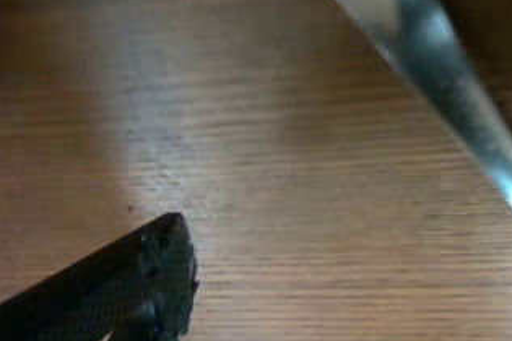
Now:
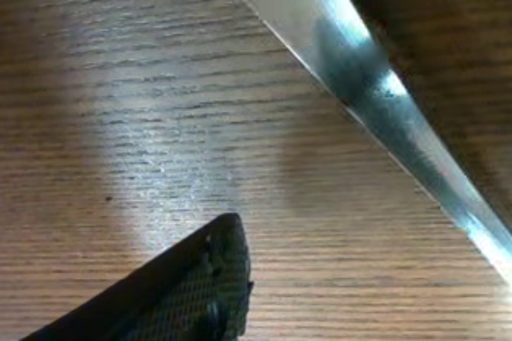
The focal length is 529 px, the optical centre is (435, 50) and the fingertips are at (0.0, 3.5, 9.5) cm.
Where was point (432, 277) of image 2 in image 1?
[426, 278]
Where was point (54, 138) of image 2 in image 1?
[82, 153]
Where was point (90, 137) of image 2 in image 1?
[114, 152]
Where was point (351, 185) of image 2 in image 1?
[354, 196]
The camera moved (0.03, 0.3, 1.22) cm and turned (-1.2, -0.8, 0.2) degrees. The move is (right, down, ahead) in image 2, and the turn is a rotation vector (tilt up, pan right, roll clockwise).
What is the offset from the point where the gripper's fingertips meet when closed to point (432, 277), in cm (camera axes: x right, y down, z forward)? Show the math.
In image 1: (426, 278)
Lens distortion: small, but the parallax is too slight for a reliable depth
Estimated depth ~ 10.6 cm
Right of the camera = (x - centre x) * depth / focal length = (432 - 435) * 10.6 / 529 = -0.1 cm
Down from the camera = (y - centre y) * depth / focal length = (277 - 50) * 10.6 / 529 = 4.5 cm
Offset = (right, down, depth) - fingertips = (-0.1, 4.5, 10.6) - (0.0, 3.5, 9.5) = (-0.1, 1.0, 1.1) cm
Between the fingers? maybe
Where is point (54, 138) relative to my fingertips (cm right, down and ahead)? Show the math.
In image 1: (82, 153)
Lens distortion: small
With the camera's turn undone = (82, 153) rotated by (1.2, 0.8, -0.2) degrees = (94, 142)
Parallax in x = 94 - 54 = 40 px
Pixels from centre = 94 - 435 = -341 px
Depth = (focal length * move right - pixels from centre * move ahead) / parallax = (529 * 0.03 - (-341) * 1.22) / 40 = (15.87 - (-416.02)) / 40 = 431.89 / 40 = 10.8 cm
Right of the camera = (x - centre x) * depth / focal length = (54 - 435) * 10.8 / 529 = -7.8 cm
Down from the camera = (y - centre y) * depth / focal length = (138 - 50) * 10.8 / 529 = 1.8 cm
Offset = (right, down, depth) - fingertips = (-7.8, 1.8, 10.8) - (0.0, 3.5, 9.5) = (-7.8, -1.7, 1.3) cm
Between the fingers? no
